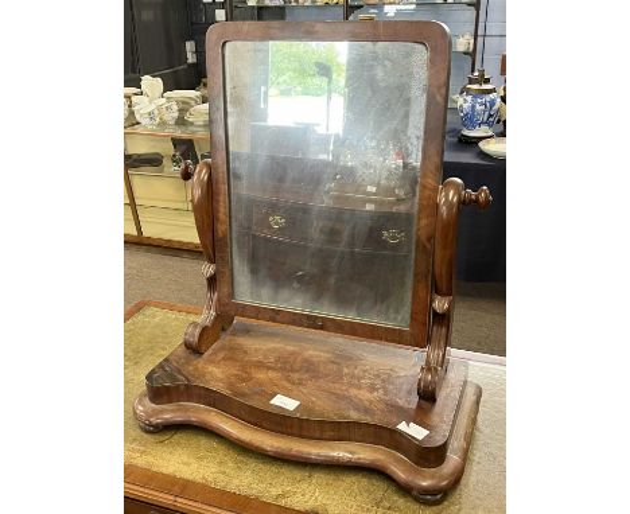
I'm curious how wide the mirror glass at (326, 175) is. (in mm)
320 millimetres.

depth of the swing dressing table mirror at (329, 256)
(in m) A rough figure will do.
1.62 metres.

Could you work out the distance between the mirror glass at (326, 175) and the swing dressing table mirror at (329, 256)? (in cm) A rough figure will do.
14 centimetres.

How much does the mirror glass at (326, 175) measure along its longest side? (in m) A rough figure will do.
0.46 metres.

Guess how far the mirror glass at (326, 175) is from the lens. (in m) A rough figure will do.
1.58 metres.

